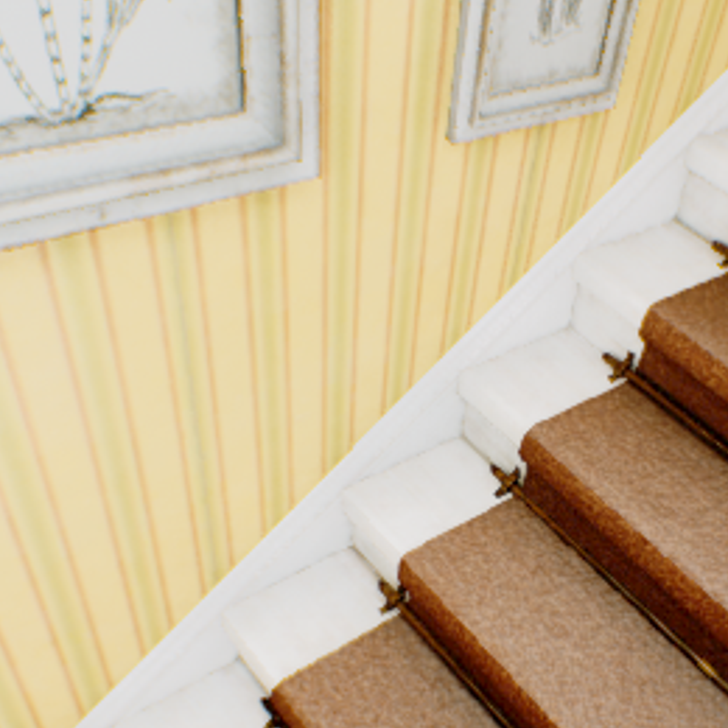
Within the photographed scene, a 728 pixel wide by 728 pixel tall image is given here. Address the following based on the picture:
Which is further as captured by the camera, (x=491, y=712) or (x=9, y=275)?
(x=491, y=712)

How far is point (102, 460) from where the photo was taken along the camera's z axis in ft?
5.73

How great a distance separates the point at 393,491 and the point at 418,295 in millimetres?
513

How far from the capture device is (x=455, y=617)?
1918 millimetres

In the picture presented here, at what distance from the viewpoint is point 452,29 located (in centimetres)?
166

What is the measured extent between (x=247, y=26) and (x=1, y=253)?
48 centimetres

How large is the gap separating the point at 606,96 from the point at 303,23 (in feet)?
2.47

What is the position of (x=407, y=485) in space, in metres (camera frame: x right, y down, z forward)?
(0.12, 0.31, 2.23)

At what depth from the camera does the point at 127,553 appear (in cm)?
192

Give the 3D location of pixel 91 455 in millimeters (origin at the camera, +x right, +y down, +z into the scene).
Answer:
(-475, 178, 1725)

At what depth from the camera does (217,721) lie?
222 cm

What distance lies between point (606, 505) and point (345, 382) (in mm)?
630

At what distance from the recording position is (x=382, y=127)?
169 cm

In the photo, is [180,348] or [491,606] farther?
[491,606]

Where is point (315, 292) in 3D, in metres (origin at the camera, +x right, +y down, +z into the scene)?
(-0.08, -0.12, 1.82)

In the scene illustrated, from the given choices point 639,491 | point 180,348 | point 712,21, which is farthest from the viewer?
point 712,21

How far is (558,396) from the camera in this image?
217 centimetres

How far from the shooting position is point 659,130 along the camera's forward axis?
7.08 ft

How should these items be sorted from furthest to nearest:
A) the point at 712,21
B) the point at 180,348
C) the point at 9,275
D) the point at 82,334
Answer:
the point at 712,21
the point at 180,348
the point at 82,334
the point at 9,275

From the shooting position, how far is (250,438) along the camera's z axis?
1938 millimetres

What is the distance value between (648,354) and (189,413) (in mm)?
1088

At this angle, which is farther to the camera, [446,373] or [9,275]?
[446,373]

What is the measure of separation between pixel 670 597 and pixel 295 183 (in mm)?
1140
